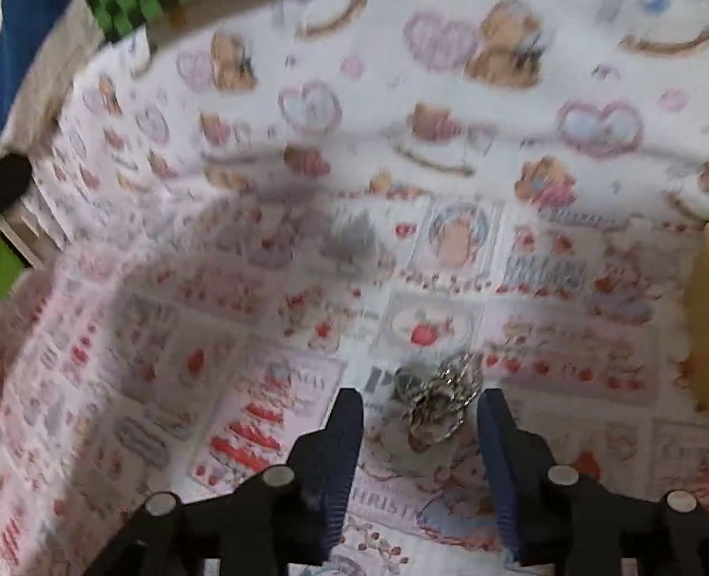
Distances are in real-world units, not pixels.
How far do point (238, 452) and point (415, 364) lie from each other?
8.3cm

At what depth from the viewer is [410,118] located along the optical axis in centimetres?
16.7

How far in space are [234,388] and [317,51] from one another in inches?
6.00

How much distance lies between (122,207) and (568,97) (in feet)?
1.299

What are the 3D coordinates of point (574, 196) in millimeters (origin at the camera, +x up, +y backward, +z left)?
(44, -164, -101)

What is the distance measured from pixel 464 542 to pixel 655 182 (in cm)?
16.3

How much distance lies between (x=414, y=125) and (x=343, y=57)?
0.045 meters

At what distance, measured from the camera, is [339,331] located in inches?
6.87

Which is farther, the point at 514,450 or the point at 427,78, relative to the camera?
the point at 427,78

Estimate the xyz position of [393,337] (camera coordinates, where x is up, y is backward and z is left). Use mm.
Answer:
(-20, -164, -16)

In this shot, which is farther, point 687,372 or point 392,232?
point 392,232

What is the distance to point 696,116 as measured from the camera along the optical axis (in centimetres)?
10.2

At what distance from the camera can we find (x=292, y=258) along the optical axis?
8.40 inches

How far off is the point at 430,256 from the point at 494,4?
0.113m

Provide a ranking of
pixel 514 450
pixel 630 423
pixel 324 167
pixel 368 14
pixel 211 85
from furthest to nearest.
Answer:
pixel 324 167, pixel 211 85, pixel 368 14, pixel 630 423, pixel 514 450

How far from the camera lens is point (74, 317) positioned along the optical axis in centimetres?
27.3

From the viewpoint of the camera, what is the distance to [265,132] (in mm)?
208

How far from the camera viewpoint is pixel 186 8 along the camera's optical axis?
154 millimetres

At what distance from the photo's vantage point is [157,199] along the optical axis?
0.331m

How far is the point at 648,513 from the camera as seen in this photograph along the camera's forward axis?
0.179 ft

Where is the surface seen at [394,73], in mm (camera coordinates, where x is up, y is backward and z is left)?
(89, -151, -14)

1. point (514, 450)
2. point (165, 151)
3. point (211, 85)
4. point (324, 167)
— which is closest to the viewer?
point (514, 450)

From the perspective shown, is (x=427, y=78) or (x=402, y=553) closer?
(x=402, y=553)
